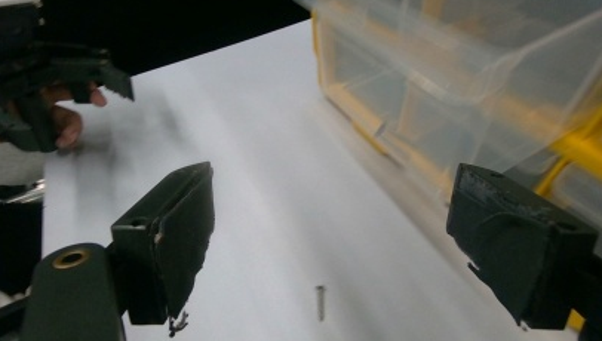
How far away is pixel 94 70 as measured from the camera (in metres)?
0.31

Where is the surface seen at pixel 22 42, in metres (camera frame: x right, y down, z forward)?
(-0.249, -0.115, 0.284)

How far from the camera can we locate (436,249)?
0.26 m

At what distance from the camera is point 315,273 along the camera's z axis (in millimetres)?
257

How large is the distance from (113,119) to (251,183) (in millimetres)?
227

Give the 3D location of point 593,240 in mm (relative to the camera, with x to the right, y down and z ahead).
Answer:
(58, 14, 64)

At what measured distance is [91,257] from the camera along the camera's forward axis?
64 millimetres

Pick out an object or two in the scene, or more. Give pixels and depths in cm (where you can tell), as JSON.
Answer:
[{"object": "drawer", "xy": [460, 63]}, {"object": "screw", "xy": [321, 303], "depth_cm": 24.1}]

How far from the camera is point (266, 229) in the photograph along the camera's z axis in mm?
288

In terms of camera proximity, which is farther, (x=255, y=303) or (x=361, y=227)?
(x=361, y=227)

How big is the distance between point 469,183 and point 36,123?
0.39 metres

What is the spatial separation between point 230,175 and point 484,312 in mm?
247

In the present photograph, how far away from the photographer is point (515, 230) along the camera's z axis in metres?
0.07

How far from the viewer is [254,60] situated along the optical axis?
48.3 cm

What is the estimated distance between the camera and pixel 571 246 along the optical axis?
0.212 feet

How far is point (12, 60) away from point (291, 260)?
0.983 feet

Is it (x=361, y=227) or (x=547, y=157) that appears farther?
(x=361, y=227)

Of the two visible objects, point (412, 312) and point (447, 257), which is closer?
point (412, 312)
